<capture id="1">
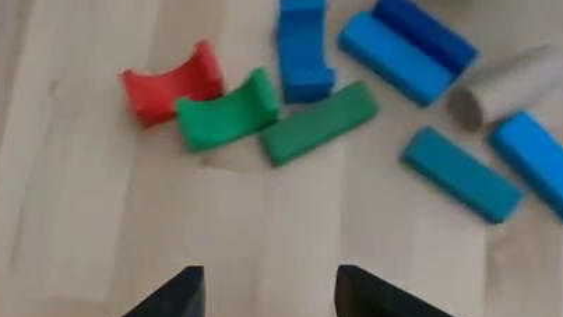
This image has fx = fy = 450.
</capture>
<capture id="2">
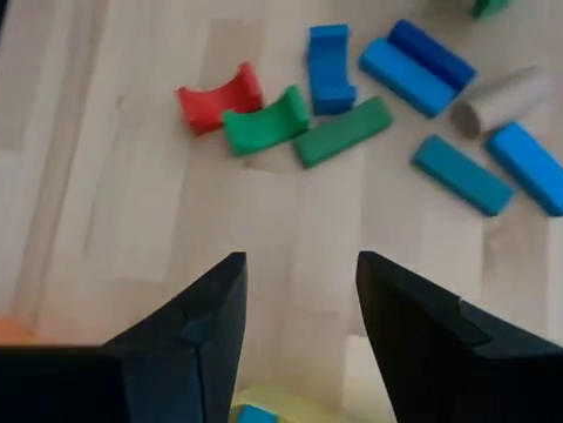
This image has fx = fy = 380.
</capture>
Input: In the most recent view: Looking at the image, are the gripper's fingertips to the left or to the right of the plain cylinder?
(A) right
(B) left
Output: (B)
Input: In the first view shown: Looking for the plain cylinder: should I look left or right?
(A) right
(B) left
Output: (A)
